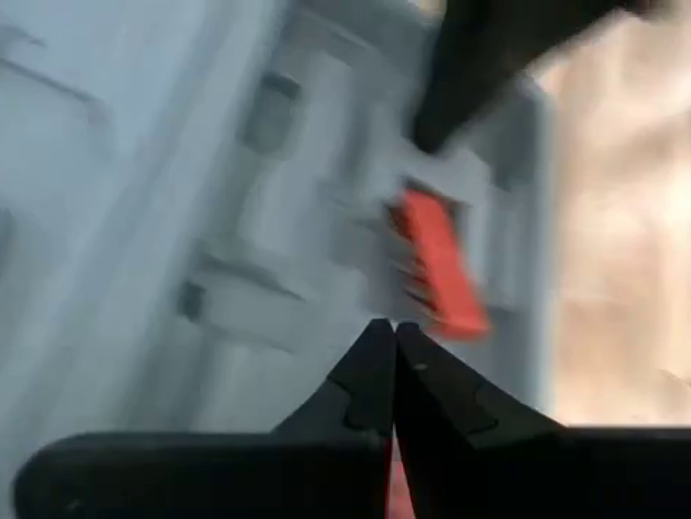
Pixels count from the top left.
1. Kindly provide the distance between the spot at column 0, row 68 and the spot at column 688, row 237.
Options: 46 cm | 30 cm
30 cm
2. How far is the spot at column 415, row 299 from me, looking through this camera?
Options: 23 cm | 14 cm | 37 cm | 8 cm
14 cm
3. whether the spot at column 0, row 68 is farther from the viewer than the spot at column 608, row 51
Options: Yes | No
No
